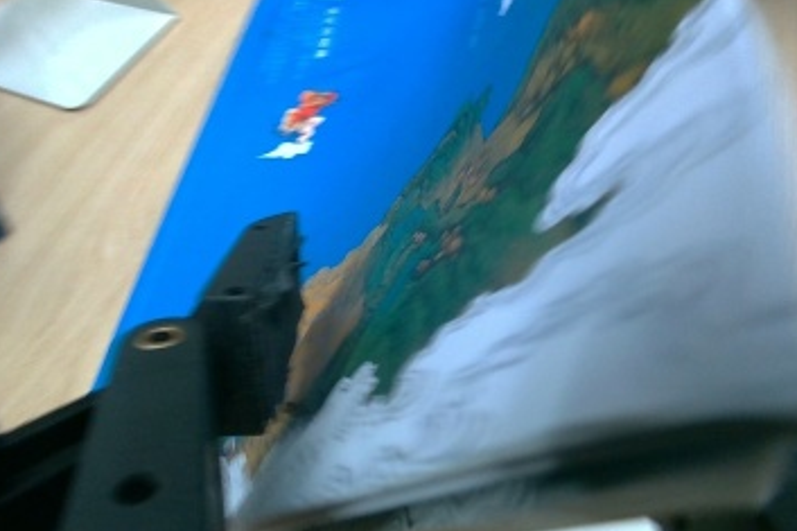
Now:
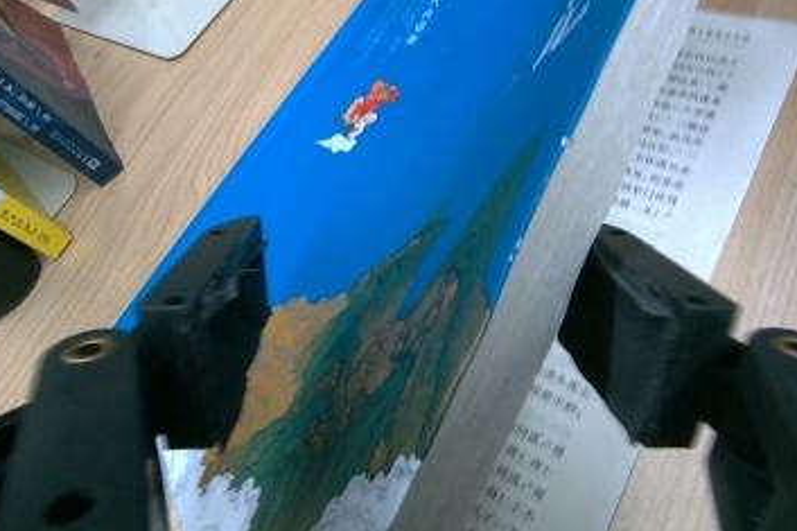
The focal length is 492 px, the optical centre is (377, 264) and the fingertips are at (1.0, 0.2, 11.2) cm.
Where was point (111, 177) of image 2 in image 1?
out of view
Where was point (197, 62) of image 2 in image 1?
[105, 113]
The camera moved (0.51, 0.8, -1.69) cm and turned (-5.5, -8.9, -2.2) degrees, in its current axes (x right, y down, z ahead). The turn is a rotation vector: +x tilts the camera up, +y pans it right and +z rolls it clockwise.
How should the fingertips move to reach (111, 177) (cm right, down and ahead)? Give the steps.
Same point in image 1: out of view, so can't triangulate
Depth ≈ 25.4 cm
Right of the camera = (x - centre x) · depth / focal length = (111 - 377) · 25.4 / 492 = -13.7 cm
Down from the camera = (y - centre y) · depth / focal length = (177 - 264) · 25.4 / 492 = -4.5 cm
From the fingertips = (right, down, depth) - fingertips = (-13.7, -4.5, 25.4) - (1.0, 0.2, 11.2) = (-14.7, -4.7, 14.2) cm
If I closed now, would that point be between the fingertips? no
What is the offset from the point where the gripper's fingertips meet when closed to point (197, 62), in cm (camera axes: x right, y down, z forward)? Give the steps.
Same point in image 1: (105, 113)
Lens distortion: small
Without the rotation = (105, 113) rotated by (5.5, 8.9, 2.2) degrees = (197, 63)
Disparity in y = 63 - 62 = 1 px, too small to triangulate
Depth ≈ 27.9 cm
Right of the camera ≈ -10.3 cm
Down from the camera ≈ -11.6 cm
From the fingertips = (right, down, depth) - fingertips = (-10.3, -11.6, 27.9) - (1.0, 0.2, 11.2) = (-11.3, -11.8, 16.7) cm
If I closed now, would that point be between the fingertips? no
